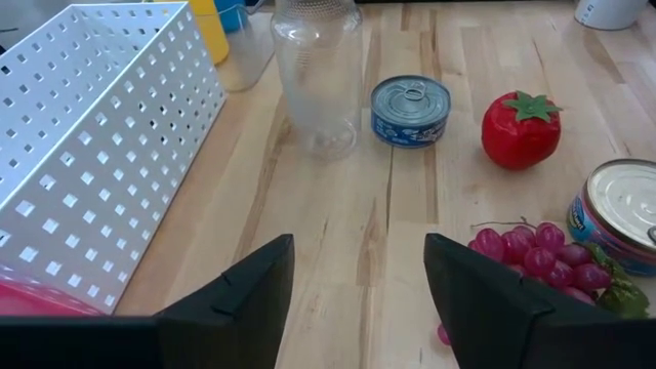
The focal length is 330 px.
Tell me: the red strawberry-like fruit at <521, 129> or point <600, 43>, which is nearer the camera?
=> The red strawberry-like fruit at <521, 129> is closer.
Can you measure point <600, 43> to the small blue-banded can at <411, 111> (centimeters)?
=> Around 31.6 centimeters.
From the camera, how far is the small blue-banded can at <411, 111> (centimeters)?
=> Approximately 33.8 centimeters.
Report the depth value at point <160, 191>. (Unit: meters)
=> 0.313 meters from the camera.
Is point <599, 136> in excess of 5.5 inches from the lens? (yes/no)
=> yes
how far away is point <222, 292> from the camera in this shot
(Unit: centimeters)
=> Depth: 6.6 centimeters.
